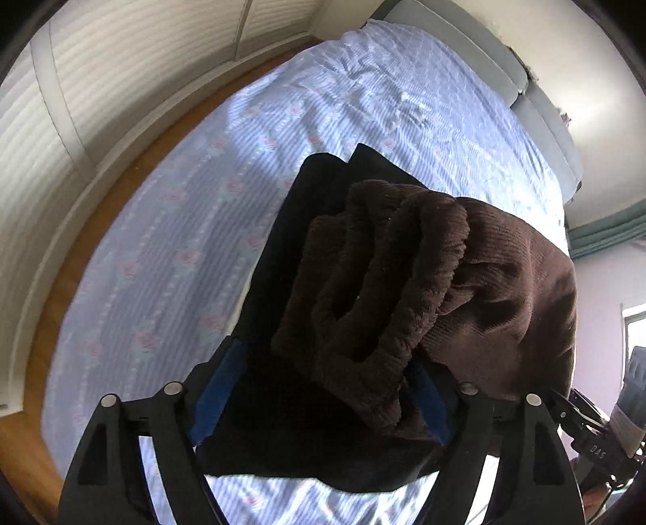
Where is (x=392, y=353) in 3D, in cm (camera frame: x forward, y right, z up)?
(9.1, 2.7, -3.1)

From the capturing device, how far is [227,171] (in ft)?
0.777

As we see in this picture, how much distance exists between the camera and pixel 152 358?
16.9 cm

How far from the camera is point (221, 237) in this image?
21.8 centimetres

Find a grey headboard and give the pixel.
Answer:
[541,105]

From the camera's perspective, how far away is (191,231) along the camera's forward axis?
0.686ft

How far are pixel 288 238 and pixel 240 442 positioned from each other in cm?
14.4

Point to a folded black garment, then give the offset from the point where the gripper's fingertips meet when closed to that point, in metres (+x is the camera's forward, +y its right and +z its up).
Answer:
(290, 258), offset (0.032, -0.020, 0.046)

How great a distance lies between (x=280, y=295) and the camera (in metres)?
0.153

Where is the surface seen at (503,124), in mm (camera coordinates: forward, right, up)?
(777, 854, 706)

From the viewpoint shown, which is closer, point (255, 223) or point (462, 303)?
point (462, 303)

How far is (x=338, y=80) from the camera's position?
39.0cm

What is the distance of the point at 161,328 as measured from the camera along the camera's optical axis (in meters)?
0.178

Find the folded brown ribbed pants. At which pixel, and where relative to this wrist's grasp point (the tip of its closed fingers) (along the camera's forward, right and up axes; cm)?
[387,290], offset (-2.8, 2.8, 2.8)

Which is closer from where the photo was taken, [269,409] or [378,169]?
[269,409]

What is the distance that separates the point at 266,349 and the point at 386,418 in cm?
8.2

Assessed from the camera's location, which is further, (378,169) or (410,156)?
(410,156)

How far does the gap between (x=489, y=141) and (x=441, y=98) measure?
0.786ft

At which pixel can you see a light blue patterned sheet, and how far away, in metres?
(168, 251), 0.197 metres

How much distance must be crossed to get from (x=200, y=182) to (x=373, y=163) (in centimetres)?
17.2

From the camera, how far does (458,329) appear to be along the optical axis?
4.40 inches
